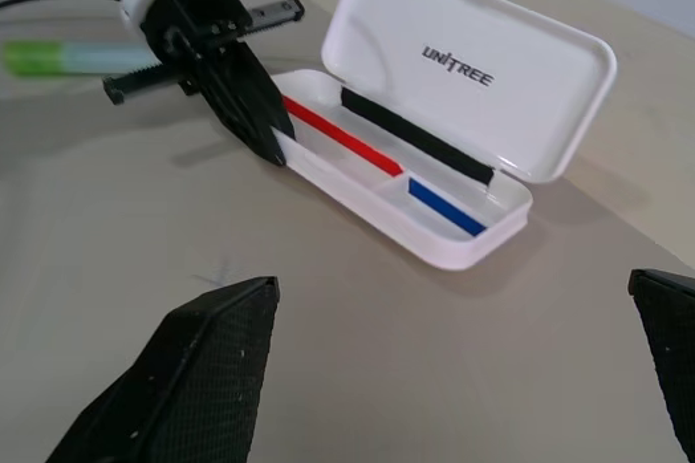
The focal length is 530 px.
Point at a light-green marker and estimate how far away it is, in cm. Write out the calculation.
Location: (57, 57)
Opposite edges: (80, 43), (80, 76)
Size in pixels = 76 - 43 = 33 px
Physical size ≈ 2.4 cm
Distance = focal length * physical size / size in pixels = 530 * 2.4 / 33 = 38.5 cm
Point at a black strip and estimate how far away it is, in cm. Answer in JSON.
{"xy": [415, 137], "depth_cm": 36.6}
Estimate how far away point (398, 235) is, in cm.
27.8
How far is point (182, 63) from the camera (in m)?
0.30
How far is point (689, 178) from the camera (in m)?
0.42
